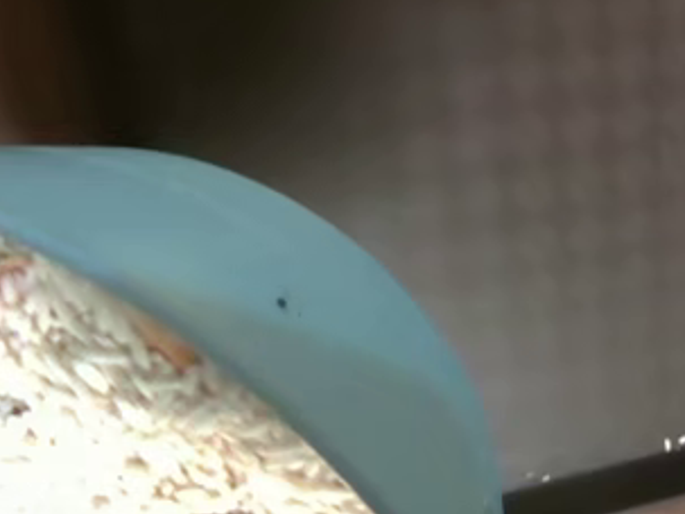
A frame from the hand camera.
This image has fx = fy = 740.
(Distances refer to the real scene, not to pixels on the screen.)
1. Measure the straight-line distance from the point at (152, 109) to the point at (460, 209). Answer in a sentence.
The Euclidean distance from the point at (152, 109) to the point at (460, 209) measures 9.3 centimetres.
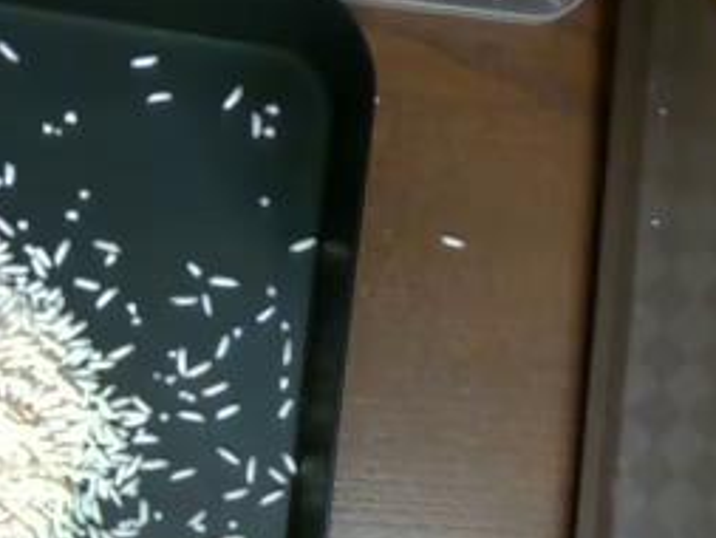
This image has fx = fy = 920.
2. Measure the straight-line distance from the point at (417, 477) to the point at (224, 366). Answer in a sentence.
The Euclidean distance from the point at (417, 477) to the point at (224, 366) measures 6.0 centimetres.
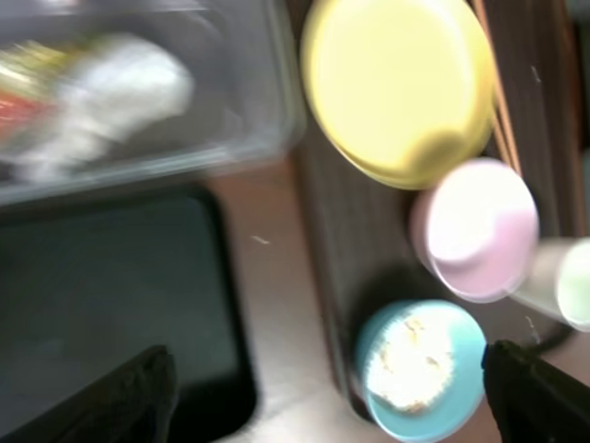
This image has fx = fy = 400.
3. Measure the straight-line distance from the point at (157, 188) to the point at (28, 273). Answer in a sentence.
The Euclidean distance from the point at (157, 188) to the point at (28, 273) measures 10.3 centimetres.
